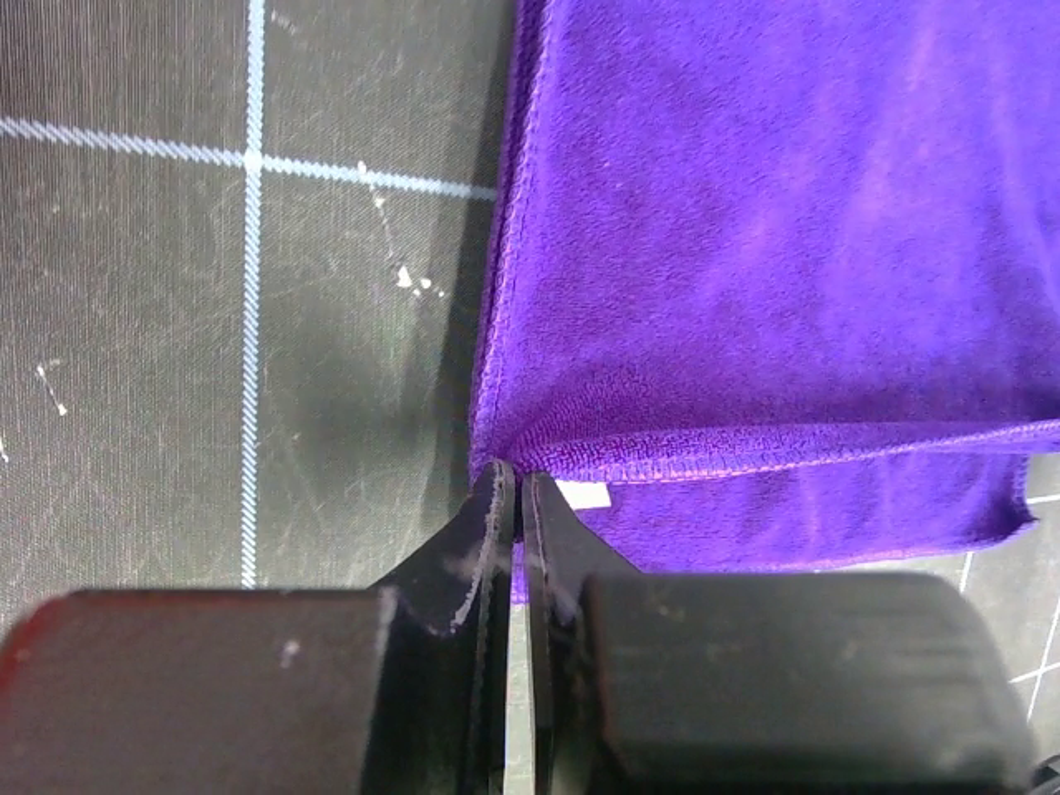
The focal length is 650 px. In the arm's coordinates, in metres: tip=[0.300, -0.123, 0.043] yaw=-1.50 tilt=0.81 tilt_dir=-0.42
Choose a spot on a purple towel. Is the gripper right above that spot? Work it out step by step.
Purple towel: at (777, 232)
Spot straight below the gripper: (481, 458)
Error right in the picture: about 0.099 m
Error up in the picture: about 0.059 m
Picture right, in the arm's axes = (cos(yaw), sin(yaw)) = (cos(-1.50), sin(-1.50)) = (0.071, -0.997)
Picture up, in the arm's axes = (-sin(yaw), cos(yaw)) = (0.997, 0.071)
Move = error right * picture right + error up * picture up = 0.099 * (0.071, -0.997) + 0.059 * (0.997, 0.071) = (0.066, -0.095) m
Goal = tip + move = (0.300, -0.123) + (0.066, -0.095) = (0.366, -0.218) m
Length of the move = sqrt(0.066^2 + (-0.095)^2) = 0.116 m
Lined up (within 0.02 m)? 0.116 >= 0.02, so no
